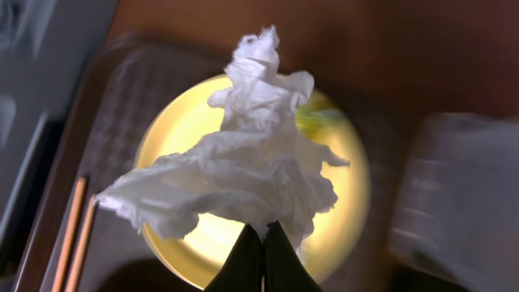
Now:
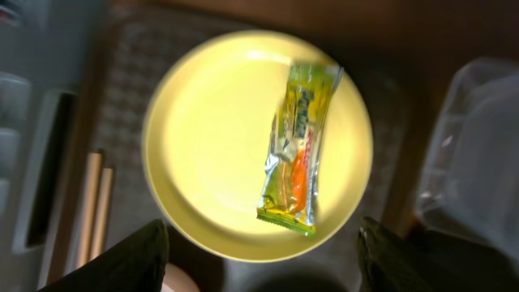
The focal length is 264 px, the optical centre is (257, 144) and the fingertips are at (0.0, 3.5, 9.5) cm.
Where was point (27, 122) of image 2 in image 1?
[9, 144]
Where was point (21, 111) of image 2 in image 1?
[4, 132]
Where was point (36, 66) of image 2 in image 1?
[27, 91]
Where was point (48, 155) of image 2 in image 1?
[29, 180]
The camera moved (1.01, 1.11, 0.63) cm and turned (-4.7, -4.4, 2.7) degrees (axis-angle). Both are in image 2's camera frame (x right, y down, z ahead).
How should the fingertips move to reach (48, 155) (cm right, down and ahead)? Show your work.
In image 1: (29, 180)
Lens distortion: small
Corrected for the turn = (29, 180) rotated by (4.7, 4.4, -2.7) degrees = (65, 166)
Disparity in x = 65 - 48 = 17 px
Pixels from centre = 65 - 257 = -192 px
Depth = (focal length * move right - pixels from centre * move ahead) / disparity = (264 * 1.01 - (-192) * 0.63) / 17 = (266.64 - (-120.96)) / 17 = 387.6 / 17 = 22.8 cm
Right of the camera: about -18.3 cm
Down from the camera: about 0.9 cm
Offset = (right, down, depth) - fingertips = (-18.3, 0.9, 22.8) - (0.0, 3.5, 9.5) = (-18.3, -2.6, 13.3) cm
Between the fingers? no
